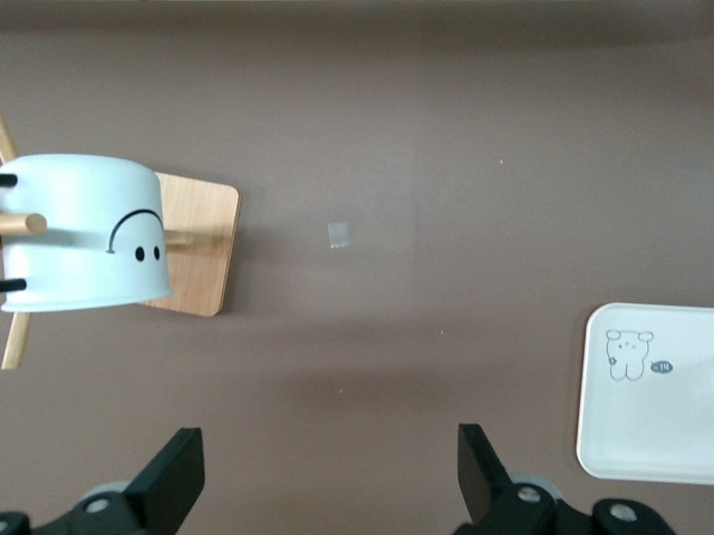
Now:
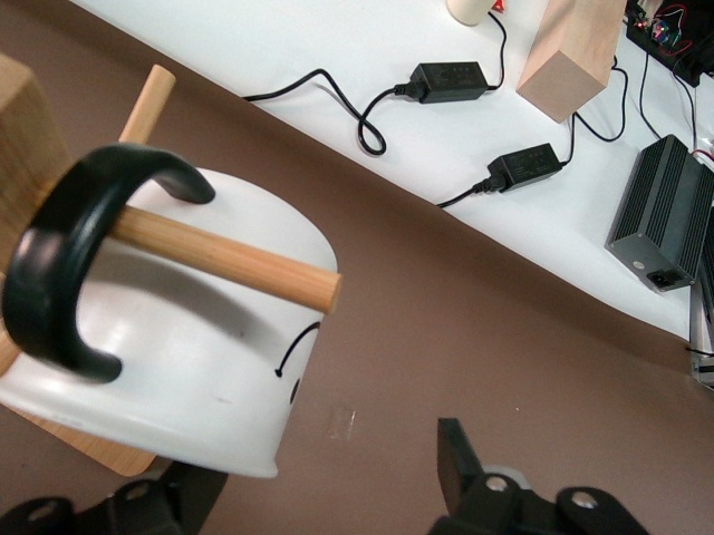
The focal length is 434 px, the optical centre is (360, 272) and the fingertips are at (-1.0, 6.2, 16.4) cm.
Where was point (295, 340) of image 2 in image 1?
[113, 230]
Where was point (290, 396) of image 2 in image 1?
[135, 257]
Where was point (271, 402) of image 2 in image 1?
[114, 267]
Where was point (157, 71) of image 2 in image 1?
out of view
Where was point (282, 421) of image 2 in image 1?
[139, 272]
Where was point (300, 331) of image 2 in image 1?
[115, 223]
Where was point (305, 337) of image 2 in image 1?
[123, 224]
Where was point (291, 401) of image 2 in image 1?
[140, 259]
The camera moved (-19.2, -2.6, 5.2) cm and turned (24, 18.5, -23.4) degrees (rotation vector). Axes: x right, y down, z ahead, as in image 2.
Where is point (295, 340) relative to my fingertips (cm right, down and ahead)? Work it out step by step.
In image 1: (113, 230)
Lens distortion: small
With the camera's turn undone = (113, 230) rotated by (-24, -18.5, 23.4) degrees = (-108, 267)
Disparity in x = -108 − 295 = -403 px
Pixels from centre = -108 − 360 = -468 px
Depth = (focal length × move right − pixels from centre × move ahead) / disparity = (434 × (-19.2) − (-468) × 5.2) / (-403) = (-8332.8 − (-2433.6)) / (-403) = -5899.2 / (-403) = 14.6 cm
Right of the camera = (x − centre x) × depth / focal length = (295 − 360) × 14.6 / 434 = -2.2 cm
Down from the camera = (y − centre y) × depth / focal length = (340 − 272) × 14.6 / 434 = 2.3 cm
Offset = (right, down, depth) − fingertips = (-2.2, 2.3, 14.6) − (-1.0, 6.2, 16.4) = (-1.2, -3.9, -1.8) cm
Between the fingers? no
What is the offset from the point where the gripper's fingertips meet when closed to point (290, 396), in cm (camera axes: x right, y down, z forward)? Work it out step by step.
In image 1: (135, 257)
Lens distortion: small
With the camera's turn undone = (135, 257) rotated by (-24, -18.5, 23.4) degrees = (-104, 309)
Disparity in x = -104 − 290 = -394 px
Pixels from centre = -104 − 360 = -464 px
Depth = (focal length × move right − pixels from centre × move ahead) / disparity = (434 × (-19.2) − (-464) × 5.2) / (-394) = (-8332.8 − (-2412.8)) / (-394) = -5920 / (-394) = 15.0 cm
Right of the camera = (x − centre x) × depth / focal length = (290 − 360) × 15.0 / 434 = -2.4 cm
Down from the camera = (y − centre y) × depth / focal length = (396 − 272) × 15.0 / 434 = 4.3 cm
Offset = (right, down, depth) − fingertips = (-2.4, 4.3, 15.0) − (-1.0, 6.2, 16.4) = (-1.4, -1.9, -1.4) cm
Between the fingers? no
